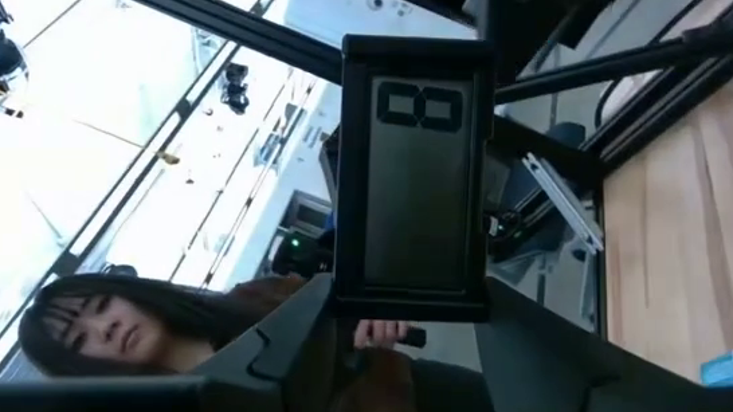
Hey, which is nearer the camera, the flat black rectangular block at column 414, row 184 or point column 142, row 19? Answer in a sentence.

Weighing the flat black rectangular block at column 414, row 184 against point column 142, row 19 for camera distance, the nearer is the flat black rectangular block at column 414, row 184.

Please compute the straight-line distance between point column 341, row 168 and point column 317, row 328. Answer in a sentence.

The distance of point column 341, row 168 from point column 317, row 328 is about 3.5 cm.

How far back from the lens is point column 520, row 40? Tell me briefly.

Point column 520, row 40 sits 16.9 cm from the camera.

what is distance of point column 317, row 328 to the camera
Answer in a sentence.

Looking through the camera, point column 317, row 328 is about 7.7 cm away.

Give me the range from the camera to point column 498, row 400. Answer in a sentence.

Point column 498, row 400 appears at a camera distance of 8.6 cm.

Report the depth value at point column 565, row 173. Tell me briefly.

The depth of point column 565, row 173 is 59.0 cm.

